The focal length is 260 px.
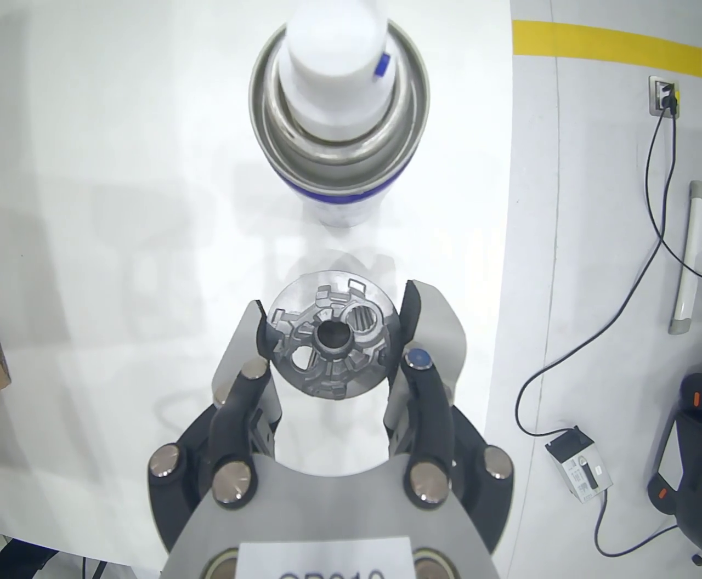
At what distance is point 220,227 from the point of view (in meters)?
0.16

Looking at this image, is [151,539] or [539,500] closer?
[151,539]

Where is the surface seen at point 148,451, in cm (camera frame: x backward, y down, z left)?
(-19.6, 11.9, 14.4)

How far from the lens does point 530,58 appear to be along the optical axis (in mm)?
660

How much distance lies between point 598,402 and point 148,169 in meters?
1.19

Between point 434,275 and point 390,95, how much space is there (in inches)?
4.84

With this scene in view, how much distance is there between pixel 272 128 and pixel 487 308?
6.29 inches

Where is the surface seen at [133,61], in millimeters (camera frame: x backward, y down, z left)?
(-142, -138, 122)

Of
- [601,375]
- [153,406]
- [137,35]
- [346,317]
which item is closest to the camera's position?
[346,317]

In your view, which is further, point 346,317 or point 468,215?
point 468,215

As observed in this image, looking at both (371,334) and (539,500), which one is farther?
(539,500)

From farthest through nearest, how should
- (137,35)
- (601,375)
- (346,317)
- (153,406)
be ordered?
(601,375) > (153,406) > (137,35) > (346,317)

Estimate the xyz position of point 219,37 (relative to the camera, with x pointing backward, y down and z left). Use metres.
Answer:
(-0.138, -0.146, 0.069)

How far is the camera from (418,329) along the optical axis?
0.308 feet

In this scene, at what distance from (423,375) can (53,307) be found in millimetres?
245

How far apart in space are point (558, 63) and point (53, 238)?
1130mm

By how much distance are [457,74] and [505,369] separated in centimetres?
83.3

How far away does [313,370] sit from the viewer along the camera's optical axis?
0.10 m

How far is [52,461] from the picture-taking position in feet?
0.66

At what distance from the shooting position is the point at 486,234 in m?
0.16

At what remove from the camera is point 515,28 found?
2.133ft

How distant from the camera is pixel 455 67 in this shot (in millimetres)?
138

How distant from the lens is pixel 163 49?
0.14m
